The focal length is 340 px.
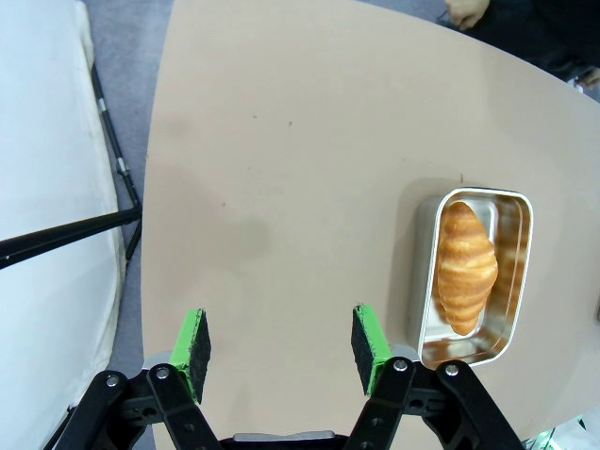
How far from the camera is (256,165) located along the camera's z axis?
312mm

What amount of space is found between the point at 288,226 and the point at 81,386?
4.359 feet

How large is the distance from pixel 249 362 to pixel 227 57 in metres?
0.306

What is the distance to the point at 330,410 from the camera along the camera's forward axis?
355 mm

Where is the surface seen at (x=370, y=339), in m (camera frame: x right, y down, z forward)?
(0.025, 0.041, 0.116)

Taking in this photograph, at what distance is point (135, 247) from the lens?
1.199 metres

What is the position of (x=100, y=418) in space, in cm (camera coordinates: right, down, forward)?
(-5.6, 5.5, 7.4)

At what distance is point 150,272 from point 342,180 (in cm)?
20.7

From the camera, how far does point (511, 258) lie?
1.082 ft

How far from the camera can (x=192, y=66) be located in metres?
0.292

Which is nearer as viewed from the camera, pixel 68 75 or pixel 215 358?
pixel 215 358

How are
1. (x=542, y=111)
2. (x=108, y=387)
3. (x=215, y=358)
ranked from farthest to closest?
(x=542, y=111) → (x=215, y=358) → (x=108, y=387)

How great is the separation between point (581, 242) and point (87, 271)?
1221mm

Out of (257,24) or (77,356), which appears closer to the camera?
(257,24)

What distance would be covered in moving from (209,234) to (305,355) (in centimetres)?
15.9

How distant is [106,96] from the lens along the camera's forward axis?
1153mm

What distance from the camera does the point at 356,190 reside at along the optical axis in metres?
0.328

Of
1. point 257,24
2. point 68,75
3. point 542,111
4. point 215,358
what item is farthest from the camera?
point 68,75

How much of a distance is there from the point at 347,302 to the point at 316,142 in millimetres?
161

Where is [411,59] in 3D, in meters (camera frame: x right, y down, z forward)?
(0.119, -0.175, 0.322)

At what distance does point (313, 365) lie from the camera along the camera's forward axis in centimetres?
34.4

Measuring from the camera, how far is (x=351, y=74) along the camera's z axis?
31.5cm

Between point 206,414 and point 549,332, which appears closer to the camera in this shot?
point 206,414
